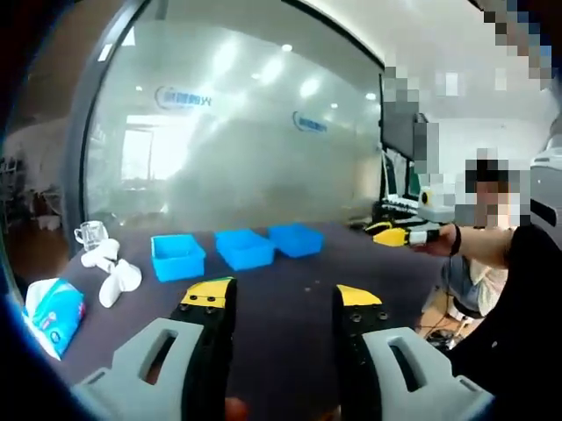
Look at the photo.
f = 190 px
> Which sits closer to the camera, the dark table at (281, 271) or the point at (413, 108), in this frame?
the dark table at (281, 271)
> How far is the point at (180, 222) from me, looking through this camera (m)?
~0.640 meters
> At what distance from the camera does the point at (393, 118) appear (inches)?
~29.3 inches
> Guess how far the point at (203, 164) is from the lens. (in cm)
~65.8 centimeters
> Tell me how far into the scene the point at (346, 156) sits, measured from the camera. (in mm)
~1081 millimeters
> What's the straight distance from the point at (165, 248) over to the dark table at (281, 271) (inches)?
~12.7 inches
